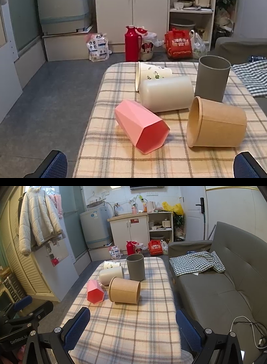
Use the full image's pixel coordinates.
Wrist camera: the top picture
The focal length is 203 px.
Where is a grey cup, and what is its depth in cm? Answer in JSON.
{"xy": [212, 77], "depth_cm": 40.9}
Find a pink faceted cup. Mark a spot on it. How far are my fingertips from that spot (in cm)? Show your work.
Where the fingertips would meet: at (149, 147), depth ≈ 13.1 cm
Pink faceted cup: at (141, 126), depth ≈ 31.3 cm
Ahead = object depth - fingertip depth = 31.3 - 13.1 = 18.2 cm
Right of the fingertips ≈ -1.2 cm
Down from the fingertips ≈ 1.5 cm
Total distance = sqrt(ahead^2 + right^2 + down^2) = sqrt(18.2^2 + (-1.2)^2 + 1.5^2) = 18.3 cm
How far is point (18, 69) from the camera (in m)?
1.42
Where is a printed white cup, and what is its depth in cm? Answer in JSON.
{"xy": [152, 73], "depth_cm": 47.5}
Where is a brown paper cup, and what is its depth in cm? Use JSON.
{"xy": [216, 123], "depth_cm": 31.1}
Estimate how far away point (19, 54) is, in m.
1.43
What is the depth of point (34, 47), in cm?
168.0
